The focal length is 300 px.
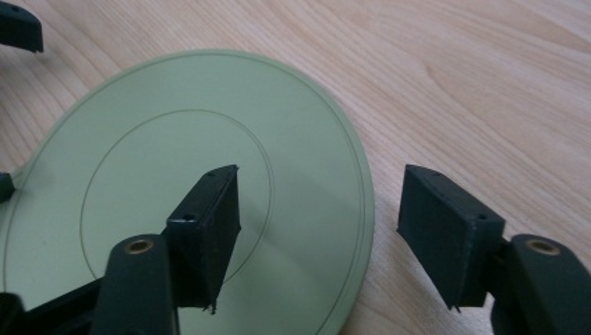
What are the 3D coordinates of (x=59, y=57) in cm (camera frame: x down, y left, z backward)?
(-6.8, 14.7, -18.7)

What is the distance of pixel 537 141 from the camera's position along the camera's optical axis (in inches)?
4.97

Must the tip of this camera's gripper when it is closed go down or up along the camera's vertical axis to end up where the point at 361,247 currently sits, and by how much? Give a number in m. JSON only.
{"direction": "down", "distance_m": 0.024}

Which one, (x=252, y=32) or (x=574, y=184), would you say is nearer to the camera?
(x=574, y=184)

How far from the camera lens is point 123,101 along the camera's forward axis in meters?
0.147

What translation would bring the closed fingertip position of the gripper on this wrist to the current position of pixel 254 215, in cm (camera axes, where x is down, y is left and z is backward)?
(1.3, 2.5, -1.2)

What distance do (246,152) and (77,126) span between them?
8.1cm

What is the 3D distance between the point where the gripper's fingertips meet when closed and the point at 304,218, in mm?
18

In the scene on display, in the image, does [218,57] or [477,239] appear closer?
[477,239]

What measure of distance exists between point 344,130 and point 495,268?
8.1 cm

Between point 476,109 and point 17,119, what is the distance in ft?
0.804

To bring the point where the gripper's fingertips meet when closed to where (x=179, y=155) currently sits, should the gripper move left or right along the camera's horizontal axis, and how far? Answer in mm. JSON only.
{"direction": "left", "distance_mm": 58}

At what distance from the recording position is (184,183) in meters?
0.117

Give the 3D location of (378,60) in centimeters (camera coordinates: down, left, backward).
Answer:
(-5.3, -4.2, -15.1)

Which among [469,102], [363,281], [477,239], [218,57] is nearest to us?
[477,239]

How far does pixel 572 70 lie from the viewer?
0.135 m

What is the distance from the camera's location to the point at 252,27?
0.560 ft

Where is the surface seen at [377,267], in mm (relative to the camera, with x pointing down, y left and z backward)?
(39, -32, -119)

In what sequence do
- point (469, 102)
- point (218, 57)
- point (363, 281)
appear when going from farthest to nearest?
1. point (218, 57)
2. point (469, 102)
3. point (363, 281)

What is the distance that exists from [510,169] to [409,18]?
90 mm

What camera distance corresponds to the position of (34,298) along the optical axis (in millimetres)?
99

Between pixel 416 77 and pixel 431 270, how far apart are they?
9.7 centimetres

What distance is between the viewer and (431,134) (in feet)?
0.440

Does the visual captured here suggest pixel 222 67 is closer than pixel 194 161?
No

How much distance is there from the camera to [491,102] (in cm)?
13.5

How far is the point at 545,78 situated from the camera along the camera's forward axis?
13.5 cm

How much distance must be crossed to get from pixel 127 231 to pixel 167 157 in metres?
0.034
